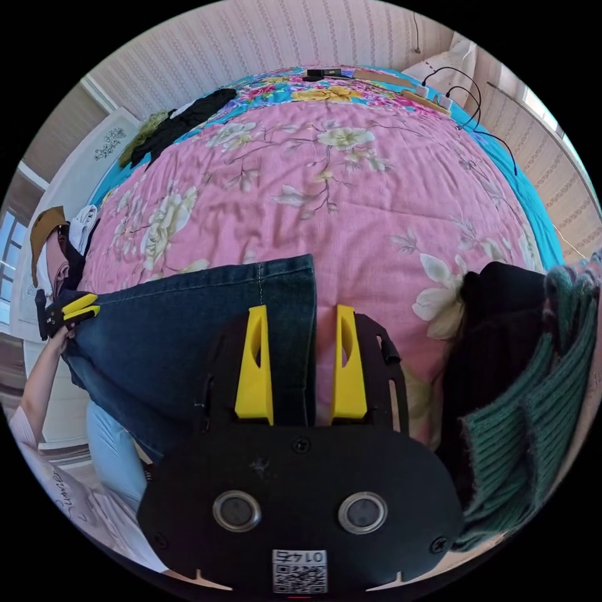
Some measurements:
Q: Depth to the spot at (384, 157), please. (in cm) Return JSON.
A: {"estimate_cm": 20.5}
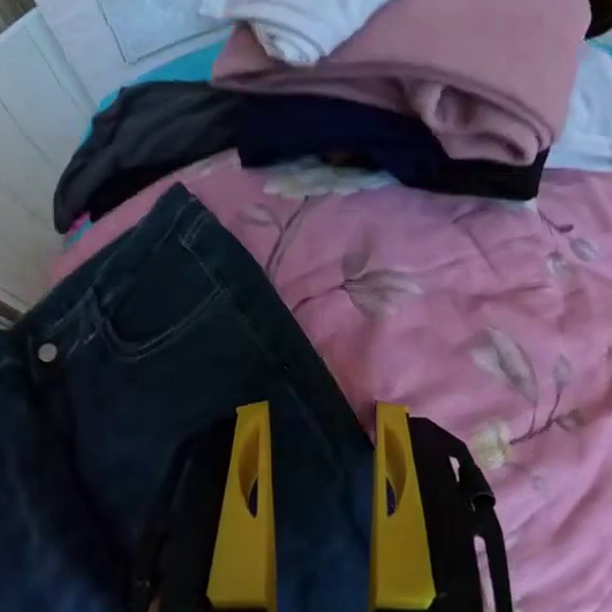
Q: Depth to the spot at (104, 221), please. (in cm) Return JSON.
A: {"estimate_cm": 35.3}
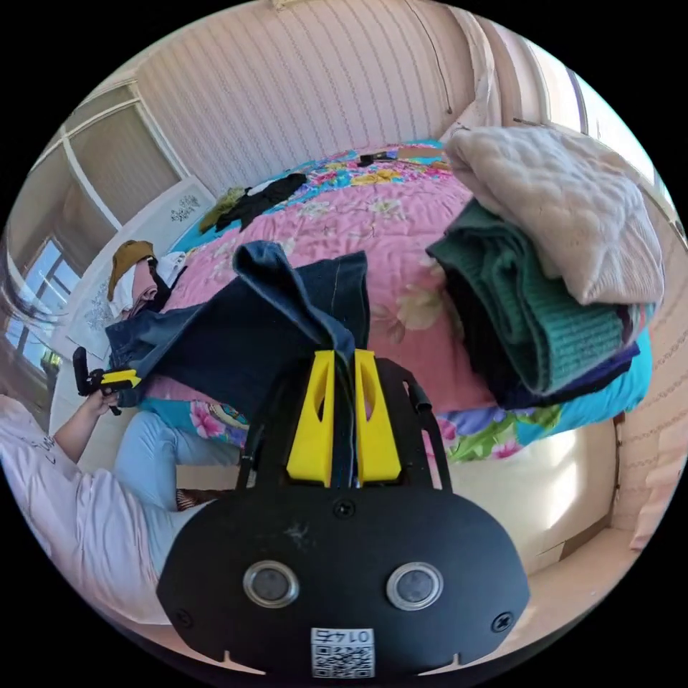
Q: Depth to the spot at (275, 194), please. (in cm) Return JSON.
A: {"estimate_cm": 87.4}
